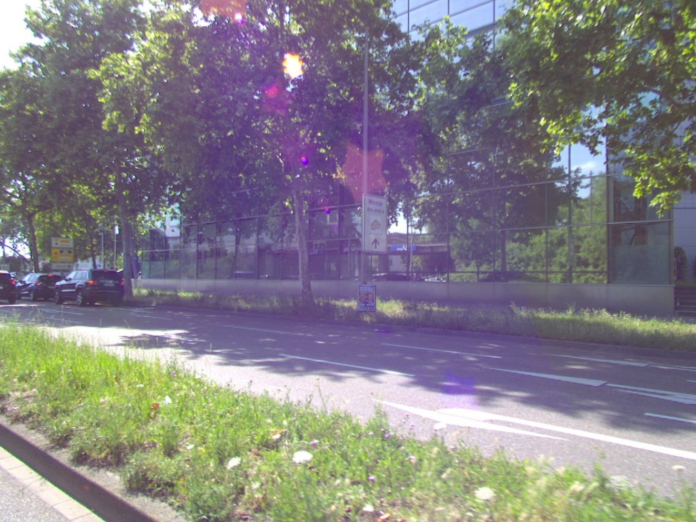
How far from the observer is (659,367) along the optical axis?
9.49 m

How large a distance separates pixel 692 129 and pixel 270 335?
12.2 meters

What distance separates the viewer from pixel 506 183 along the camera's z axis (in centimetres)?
2997

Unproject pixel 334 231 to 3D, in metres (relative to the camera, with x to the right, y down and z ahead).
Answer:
(-1.01, -2.10, 39.10)

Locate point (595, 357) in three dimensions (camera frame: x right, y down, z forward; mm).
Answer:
(5074, 1919, 10765)

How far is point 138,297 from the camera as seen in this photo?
3173cm

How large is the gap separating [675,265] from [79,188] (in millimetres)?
33061

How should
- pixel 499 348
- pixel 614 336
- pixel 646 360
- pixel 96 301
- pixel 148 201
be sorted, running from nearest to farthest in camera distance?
pixel 646 360, pixel 499 348, pixel 614 336, pixel 96 301, pixel 148 201

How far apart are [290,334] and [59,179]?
2289 centimetres

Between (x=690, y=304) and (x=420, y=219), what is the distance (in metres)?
17.5

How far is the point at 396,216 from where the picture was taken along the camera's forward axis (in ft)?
68.8

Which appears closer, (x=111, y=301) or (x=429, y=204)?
(x=111, y=301)

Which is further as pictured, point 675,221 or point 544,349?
point 675,221

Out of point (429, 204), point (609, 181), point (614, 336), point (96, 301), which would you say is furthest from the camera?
point (429, 204)

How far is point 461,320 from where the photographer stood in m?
16.0

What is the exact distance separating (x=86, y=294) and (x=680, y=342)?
76.2 feet

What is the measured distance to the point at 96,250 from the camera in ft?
232

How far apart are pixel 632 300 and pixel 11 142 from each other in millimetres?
30790

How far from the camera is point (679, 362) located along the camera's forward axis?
33.8 ft

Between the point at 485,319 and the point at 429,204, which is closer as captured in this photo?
the point at 485,319

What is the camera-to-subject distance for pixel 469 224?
3833cm

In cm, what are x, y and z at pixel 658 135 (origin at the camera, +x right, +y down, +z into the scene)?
(867, -340, 1463)

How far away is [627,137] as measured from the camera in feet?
49.0
